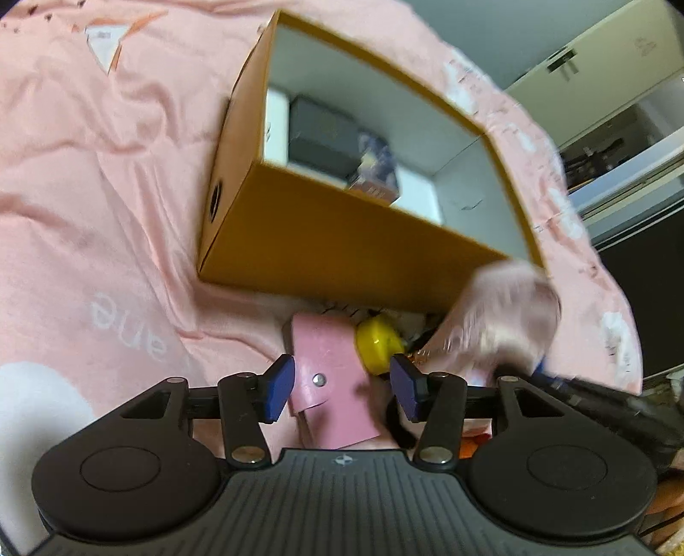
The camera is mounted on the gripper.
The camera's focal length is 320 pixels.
How far is the spot at pixel [449, 406] away from the spot at pixel [469, 298], in centimetres? No need to be exact. Digits only. -> 12
Depth check: which is nearer the camera, the spot at pixel [416, 62] or the spot at pixel [171, 425]? -> spot at pixel [171, 425]
Tell me the distance from the camera to the spot at pixel [469, 298]. [centimetres] No need to be exact. Digits only. -> 18
Which sits in front relative to the camera, the spot at pixel [293, 500] or the spot at pixel [614, 328]? -> spot at pixel [293, 500]
